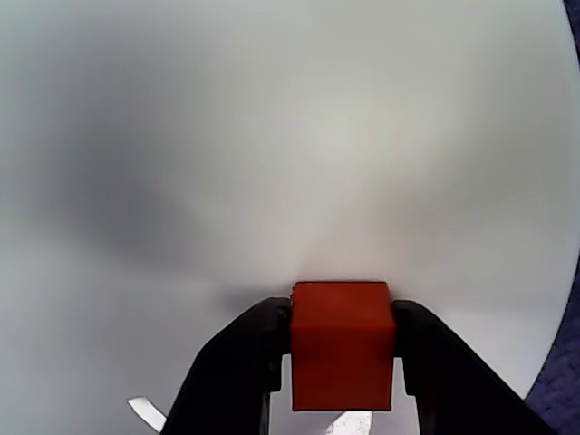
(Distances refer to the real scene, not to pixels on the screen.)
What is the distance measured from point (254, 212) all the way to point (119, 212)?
3.1 centimetres

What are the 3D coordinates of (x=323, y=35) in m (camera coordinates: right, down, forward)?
(0.000, -0.033, 0.087)

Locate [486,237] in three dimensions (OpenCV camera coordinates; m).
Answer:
(0.035, 0.005, 0.105)

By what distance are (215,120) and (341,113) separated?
0.080 feet

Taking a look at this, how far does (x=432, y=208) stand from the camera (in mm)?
102

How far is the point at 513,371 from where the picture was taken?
0.394 feet

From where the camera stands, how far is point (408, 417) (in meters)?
0.127

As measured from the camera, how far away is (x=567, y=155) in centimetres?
9.7

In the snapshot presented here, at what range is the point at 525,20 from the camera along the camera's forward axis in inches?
3.37

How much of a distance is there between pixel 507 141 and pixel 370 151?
0.095 ft

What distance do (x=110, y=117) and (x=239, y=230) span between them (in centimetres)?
3.7

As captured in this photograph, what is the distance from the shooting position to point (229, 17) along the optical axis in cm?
8.5

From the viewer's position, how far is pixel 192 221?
10.2 cm

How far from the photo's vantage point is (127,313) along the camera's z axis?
11.2 cm

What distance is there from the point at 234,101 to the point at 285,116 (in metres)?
0.010

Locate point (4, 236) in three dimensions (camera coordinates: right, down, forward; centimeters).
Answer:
(-8.3, 0.6, 10.2)

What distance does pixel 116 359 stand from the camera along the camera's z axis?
0.118 metres

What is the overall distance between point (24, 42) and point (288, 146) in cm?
6.6
